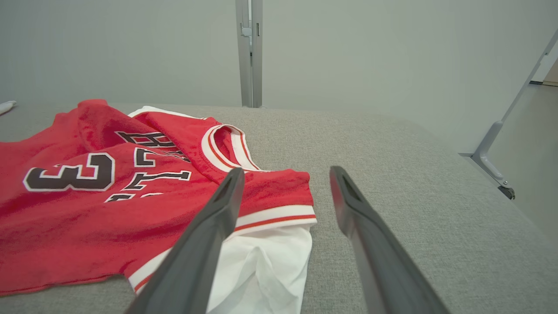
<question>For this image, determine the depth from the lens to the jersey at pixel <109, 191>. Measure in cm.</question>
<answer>22.1cm</answer>
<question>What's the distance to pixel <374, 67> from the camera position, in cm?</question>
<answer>72.1cm</answer>
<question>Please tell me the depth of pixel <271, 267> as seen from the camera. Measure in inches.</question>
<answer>6.1in</answer>
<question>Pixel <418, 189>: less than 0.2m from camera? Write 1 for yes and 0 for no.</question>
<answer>0</answer>
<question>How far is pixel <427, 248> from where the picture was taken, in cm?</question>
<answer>20.7cm</answer>
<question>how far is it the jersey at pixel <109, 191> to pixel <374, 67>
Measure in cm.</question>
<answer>78.5cm</answer>
